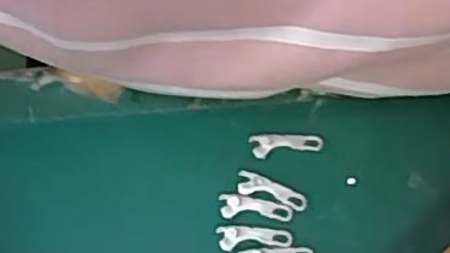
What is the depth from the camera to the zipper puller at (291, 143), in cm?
30.9
